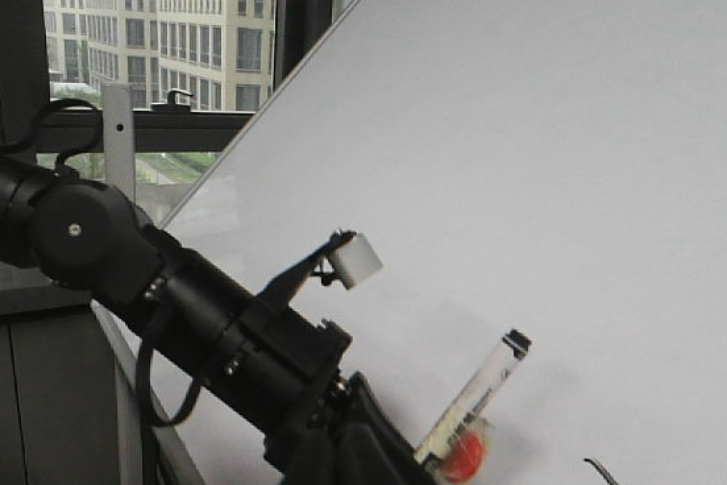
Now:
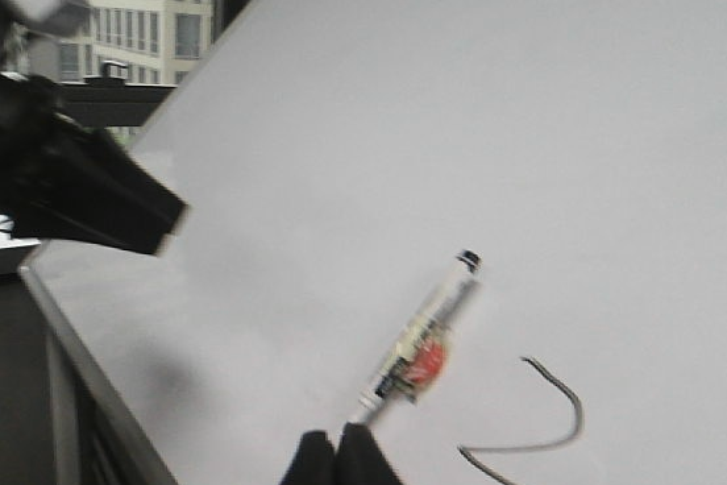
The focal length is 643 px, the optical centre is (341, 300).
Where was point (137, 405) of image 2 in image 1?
[199, 459]
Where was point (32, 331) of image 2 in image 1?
[102, 360]
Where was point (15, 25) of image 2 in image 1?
moved
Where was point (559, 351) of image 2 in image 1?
[626, 457]
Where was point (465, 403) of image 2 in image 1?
out of view
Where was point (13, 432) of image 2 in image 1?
[82, 455]
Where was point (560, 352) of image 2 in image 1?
[627, 458]
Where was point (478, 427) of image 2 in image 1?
out of view
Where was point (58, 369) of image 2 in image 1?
[125, 401]
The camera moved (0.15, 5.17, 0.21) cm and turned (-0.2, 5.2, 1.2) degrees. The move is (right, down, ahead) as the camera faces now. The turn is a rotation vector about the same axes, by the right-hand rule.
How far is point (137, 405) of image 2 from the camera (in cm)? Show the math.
Match in image 1: (199, 459)
Lens distortion: small
Without the rotation = (199, 459) rotated by (0.2, -5.2, -1.2) degrees = (140, 464)
Disparity in y = 464 − 405 = 59 px
Pixels from centre = 464 − 300 = 164 px
Depth = (focal length × move down − pixels from centre × move ahead) ÷ disparity = (643 × 5.17 − 164 × 0.21) ÷ 59 = (3324.31 − 34.44) ÷ 59 = 3289.87 ÷ 59 = 55.8 cm
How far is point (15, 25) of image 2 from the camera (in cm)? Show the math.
Match in image 1: it moved, so can't triangulate
Estimated depth ≈ 32.0 cm
